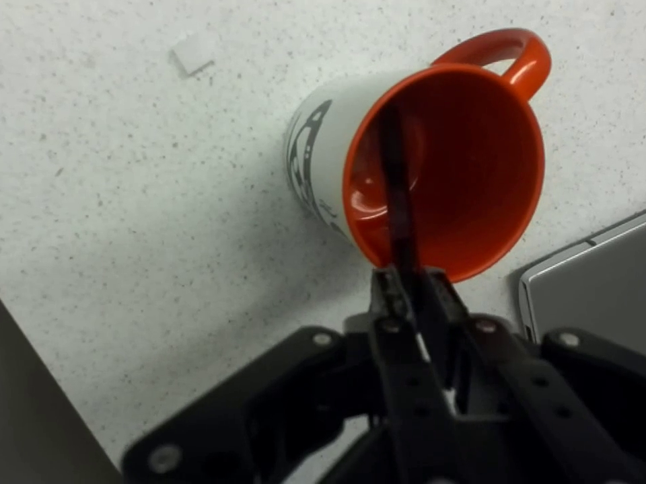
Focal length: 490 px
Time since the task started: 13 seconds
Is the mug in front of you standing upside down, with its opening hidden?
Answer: No, its opening is visible.
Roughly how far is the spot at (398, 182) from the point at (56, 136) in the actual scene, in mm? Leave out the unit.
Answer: 158
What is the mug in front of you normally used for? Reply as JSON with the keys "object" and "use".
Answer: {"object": "mug", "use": "holding drinks"}
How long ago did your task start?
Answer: 13 seconds ago
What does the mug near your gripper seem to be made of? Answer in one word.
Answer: Ceramic
